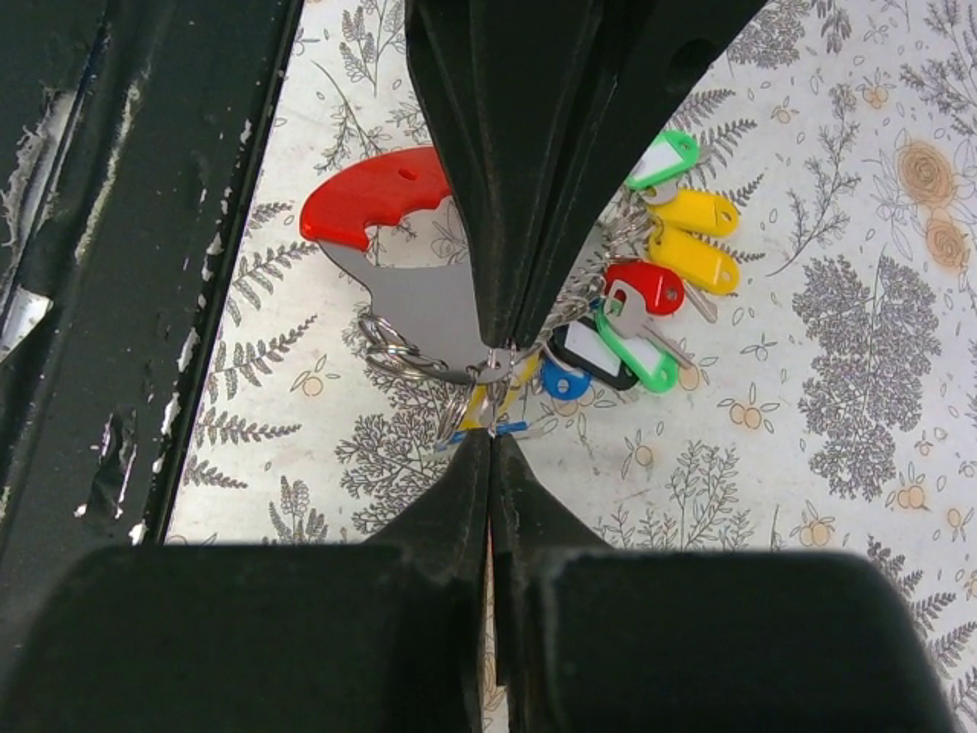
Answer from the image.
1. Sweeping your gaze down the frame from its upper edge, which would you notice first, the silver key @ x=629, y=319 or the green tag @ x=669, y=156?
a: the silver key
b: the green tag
b: the green tag
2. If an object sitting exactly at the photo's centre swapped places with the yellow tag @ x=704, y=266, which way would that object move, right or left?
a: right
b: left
a: right
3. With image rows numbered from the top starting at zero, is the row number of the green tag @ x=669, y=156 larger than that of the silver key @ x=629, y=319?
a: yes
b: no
b: no
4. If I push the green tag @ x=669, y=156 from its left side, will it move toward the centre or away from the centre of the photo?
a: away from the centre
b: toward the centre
a: away from the centre
